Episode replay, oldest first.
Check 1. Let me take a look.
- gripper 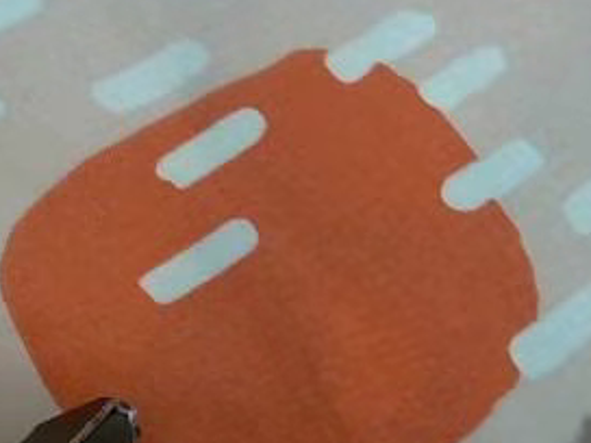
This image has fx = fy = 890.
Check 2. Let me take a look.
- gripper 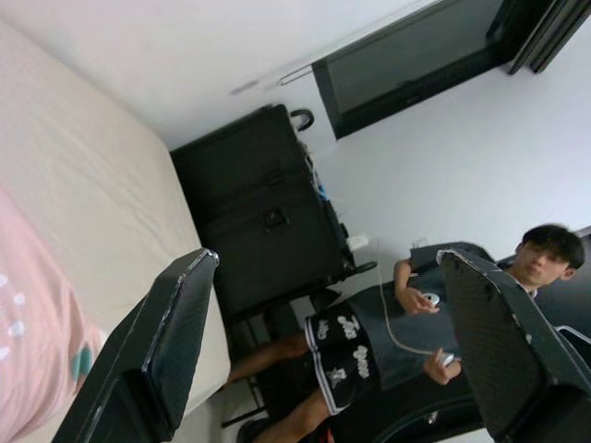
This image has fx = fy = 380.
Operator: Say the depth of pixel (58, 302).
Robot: 38.3 cm
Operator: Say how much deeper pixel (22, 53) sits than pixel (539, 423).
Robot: 63.2 cm
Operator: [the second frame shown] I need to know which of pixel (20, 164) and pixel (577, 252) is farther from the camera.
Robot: pixel (577, 252)
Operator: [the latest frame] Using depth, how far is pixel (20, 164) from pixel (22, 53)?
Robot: 27.5 cm
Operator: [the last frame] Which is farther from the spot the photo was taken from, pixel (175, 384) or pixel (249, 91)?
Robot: pixel (249, 91)
